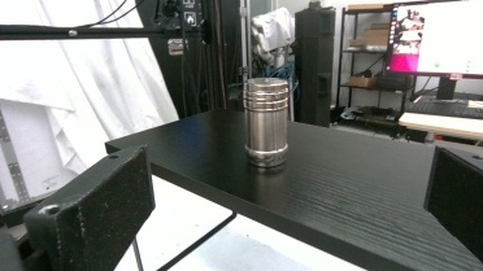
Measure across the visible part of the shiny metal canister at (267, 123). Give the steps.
Real size ≈ 3.9 cm
Edge pixels: (246, 123), (287, 123)
Size in pixels = 287 - 246 = 41 px
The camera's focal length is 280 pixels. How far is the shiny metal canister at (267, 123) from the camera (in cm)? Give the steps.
Depth = focal length × real size / size in pixels = 280 × 3.9 / 41 = 26.6 cm
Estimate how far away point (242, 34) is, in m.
2.472
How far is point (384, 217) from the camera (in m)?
0.195
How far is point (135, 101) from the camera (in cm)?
182.1
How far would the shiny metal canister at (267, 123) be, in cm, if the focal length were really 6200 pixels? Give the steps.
Depth = focal length × real size / size in pixels = 6200 × 3.9 / 41 = 589.8 cm
